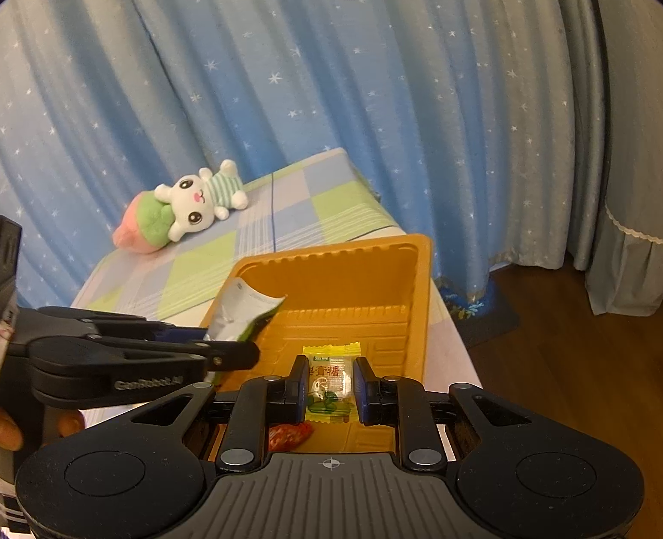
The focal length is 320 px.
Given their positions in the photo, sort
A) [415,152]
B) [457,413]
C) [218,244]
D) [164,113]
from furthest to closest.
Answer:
[415,152] → [164,113] → [218,244] → [457,413]

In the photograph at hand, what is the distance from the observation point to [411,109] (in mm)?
798

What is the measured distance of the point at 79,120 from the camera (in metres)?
0.619

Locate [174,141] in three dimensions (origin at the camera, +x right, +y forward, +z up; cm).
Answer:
(-38.7, 69.0, 32.2)

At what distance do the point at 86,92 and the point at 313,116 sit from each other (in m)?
0.645

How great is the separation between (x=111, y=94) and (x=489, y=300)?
1.463 meters

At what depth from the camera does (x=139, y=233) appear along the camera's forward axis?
1.925 ft

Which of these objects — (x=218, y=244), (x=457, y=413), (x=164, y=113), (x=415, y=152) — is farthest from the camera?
(x=415, y=152)

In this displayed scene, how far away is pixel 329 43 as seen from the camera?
0.675 metres

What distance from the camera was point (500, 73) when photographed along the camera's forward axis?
2.441 feet

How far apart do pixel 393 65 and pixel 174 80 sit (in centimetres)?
55.6

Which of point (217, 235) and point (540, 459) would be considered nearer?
point (540, 459)

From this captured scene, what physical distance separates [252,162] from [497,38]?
0.816 meters

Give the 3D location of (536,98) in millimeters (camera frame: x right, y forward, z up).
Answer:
(643, 758, 548)

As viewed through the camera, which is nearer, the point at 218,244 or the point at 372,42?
the point at 218,244

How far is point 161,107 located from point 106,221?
415 mm

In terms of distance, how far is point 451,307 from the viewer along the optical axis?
1.191 m

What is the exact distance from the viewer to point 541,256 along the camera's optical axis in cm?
112.7

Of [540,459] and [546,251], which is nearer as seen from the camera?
[540,459]

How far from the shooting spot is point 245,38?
1.965 feet

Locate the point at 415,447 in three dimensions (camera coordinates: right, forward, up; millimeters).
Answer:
(18, 58, -37)

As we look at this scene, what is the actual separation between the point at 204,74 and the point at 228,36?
0.116 m

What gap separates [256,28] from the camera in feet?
1.911
